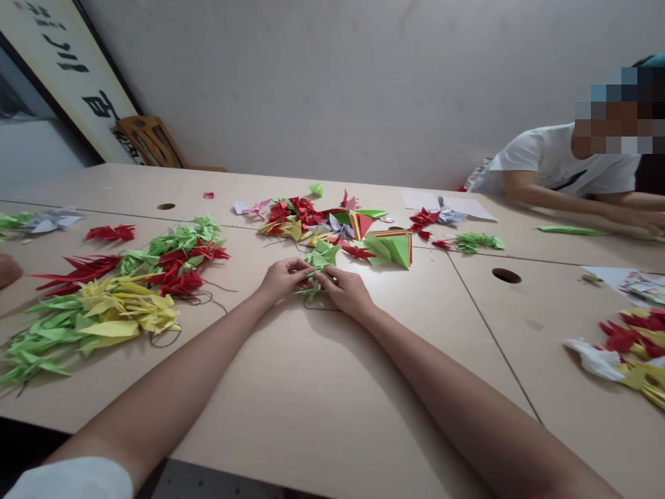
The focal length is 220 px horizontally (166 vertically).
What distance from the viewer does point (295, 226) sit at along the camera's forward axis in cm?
54.6

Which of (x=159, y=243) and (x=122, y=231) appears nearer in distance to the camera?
(x=159, y=243)

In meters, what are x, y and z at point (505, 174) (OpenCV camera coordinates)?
(0.647, -0.376, 0.930)

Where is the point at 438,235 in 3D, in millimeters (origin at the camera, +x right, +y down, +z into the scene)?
(295, -54, 666)

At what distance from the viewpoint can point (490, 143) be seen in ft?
6.124

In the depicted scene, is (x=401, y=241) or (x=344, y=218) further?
(x=344, y=218)

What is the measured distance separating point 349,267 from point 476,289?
26.2 cm

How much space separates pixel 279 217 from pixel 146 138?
81.73 inches

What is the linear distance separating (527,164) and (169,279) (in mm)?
1230

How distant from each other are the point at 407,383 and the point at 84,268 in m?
0.619

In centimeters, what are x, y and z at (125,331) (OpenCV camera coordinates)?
(-30.9, 16.3, 28.6)

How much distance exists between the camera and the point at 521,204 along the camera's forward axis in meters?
0.936

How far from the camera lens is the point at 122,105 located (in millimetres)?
1395

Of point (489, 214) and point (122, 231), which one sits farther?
point (489, 214)

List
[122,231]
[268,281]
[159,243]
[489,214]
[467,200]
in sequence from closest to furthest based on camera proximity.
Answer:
[268,281] → [159,243] → [122,231] → [489,214] → [467,200]

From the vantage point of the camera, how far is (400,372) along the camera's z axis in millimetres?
303

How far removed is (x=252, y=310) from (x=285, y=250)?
0.774 feet

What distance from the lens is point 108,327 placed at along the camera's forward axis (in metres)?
0.280

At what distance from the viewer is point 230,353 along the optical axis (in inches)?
10.99

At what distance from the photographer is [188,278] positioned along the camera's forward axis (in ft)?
1.219

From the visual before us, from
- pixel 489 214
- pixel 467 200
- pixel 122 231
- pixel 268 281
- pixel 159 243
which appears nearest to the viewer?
pixel 268 281

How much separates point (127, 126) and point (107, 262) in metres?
1.972

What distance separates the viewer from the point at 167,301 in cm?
33.4
